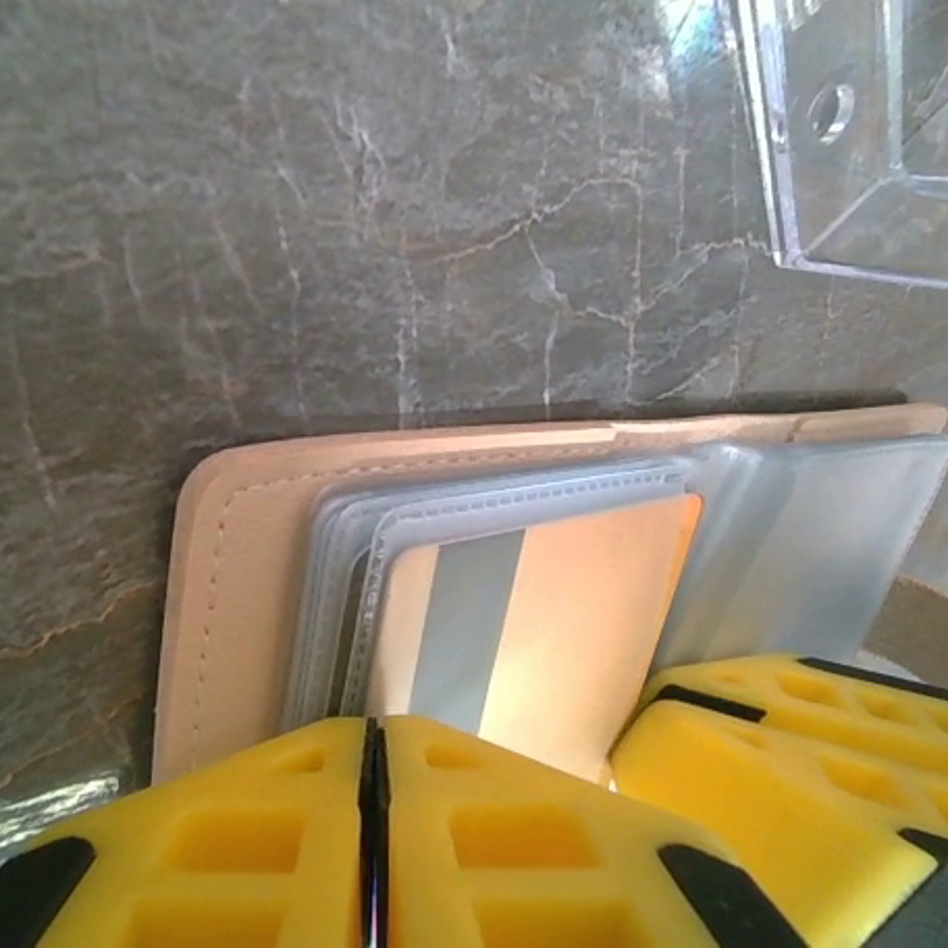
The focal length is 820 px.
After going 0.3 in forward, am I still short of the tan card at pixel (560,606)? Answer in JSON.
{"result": true}
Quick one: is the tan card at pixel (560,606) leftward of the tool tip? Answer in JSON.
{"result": false}
